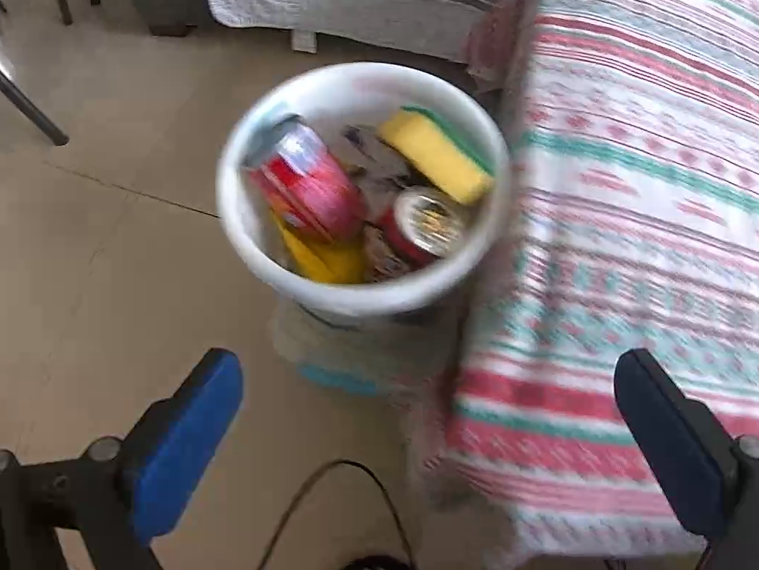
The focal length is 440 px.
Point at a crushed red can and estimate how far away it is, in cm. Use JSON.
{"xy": [291, 166], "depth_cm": 26.2}
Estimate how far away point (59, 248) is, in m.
0.550
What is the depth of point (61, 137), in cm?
65.2
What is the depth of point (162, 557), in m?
0.357
